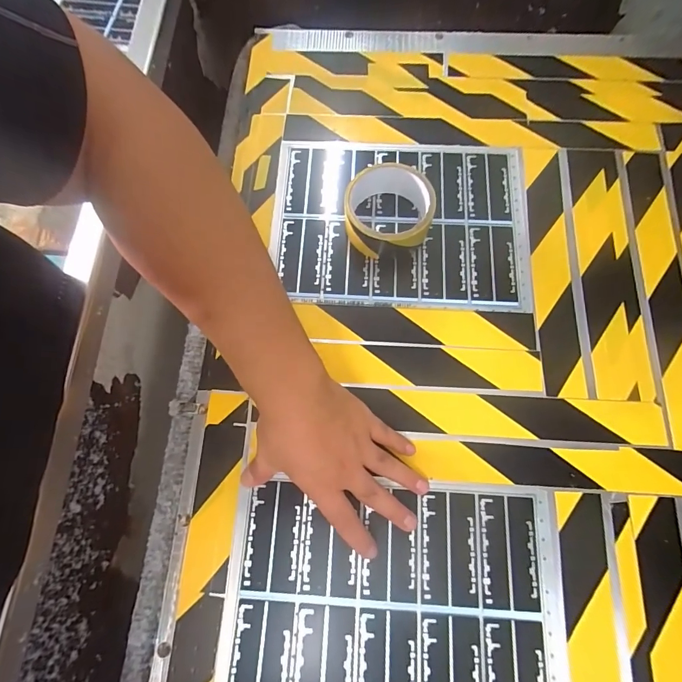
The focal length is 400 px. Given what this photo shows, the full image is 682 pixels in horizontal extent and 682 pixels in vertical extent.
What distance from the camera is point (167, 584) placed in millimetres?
343

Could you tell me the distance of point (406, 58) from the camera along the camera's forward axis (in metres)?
0.499

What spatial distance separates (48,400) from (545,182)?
533mm

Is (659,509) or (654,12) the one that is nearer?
(659,509)

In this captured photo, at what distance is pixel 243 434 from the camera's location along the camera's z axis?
379mm

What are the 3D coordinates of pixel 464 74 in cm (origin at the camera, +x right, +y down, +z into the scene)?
(15.4, -33.0, 49.5)

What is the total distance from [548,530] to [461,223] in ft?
1.018

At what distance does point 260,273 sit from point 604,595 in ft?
1.247

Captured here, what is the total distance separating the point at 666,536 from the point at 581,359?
6.48 inches

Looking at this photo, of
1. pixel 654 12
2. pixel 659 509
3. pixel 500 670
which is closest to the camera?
pixel 500 670

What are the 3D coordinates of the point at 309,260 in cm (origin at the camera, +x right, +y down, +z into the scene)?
(-3.4, -8.6, 42.4)

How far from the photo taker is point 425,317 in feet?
1.335

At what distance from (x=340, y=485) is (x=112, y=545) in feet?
0.976

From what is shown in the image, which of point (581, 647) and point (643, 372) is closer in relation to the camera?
point (581, 647)

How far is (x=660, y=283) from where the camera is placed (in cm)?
41.0

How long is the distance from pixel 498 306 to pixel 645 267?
163 mm

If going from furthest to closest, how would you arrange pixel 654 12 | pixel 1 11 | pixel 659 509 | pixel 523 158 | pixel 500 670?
1. pixel 654 12
2. pixel 523 158
3. pixel 659 509
4. pixel 500 670
5. pixel 1 11

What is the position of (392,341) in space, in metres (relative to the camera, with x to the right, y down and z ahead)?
(0.051, 0.001, 0.401)

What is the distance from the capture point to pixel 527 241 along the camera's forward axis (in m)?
0.426

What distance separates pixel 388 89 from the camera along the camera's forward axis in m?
0.484

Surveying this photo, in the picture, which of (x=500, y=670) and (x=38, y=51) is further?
(x=500, y=670)

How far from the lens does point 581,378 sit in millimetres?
385

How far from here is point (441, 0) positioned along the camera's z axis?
66.3 cm
